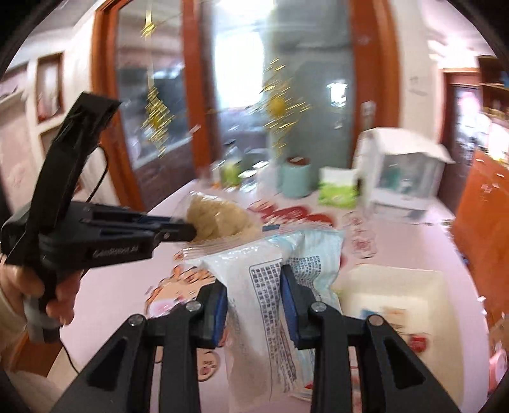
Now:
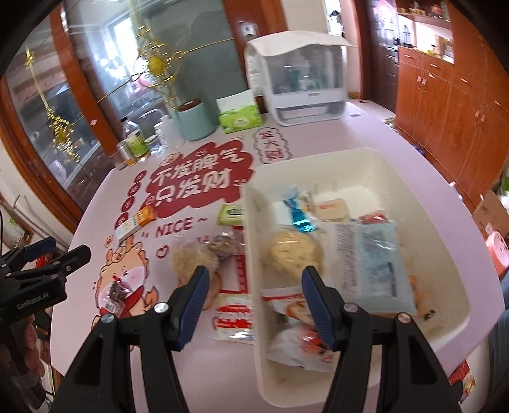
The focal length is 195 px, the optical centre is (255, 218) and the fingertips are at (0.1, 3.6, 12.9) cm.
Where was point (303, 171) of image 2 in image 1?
[388, 278]
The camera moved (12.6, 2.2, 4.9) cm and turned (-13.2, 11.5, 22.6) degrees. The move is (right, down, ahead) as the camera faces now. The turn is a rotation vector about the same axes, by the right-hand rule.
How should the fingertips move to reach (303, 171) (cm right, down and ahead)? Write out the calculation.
In image 1: (388, 278)
Lens distortion: too large to triangulate
Depth by eye ≈ 30.7 cm
Right of the camera ≈ 7.9 cm
Down from the camera ≈ -7.8 cm
Offset = (right, down, depth) − fingertips = (7.9, -7.8, 30.7) − (0.1, 3.6, 12.9) = (7.8, -11.4, 17.8) cm
Is that point where the fingertips would close? no
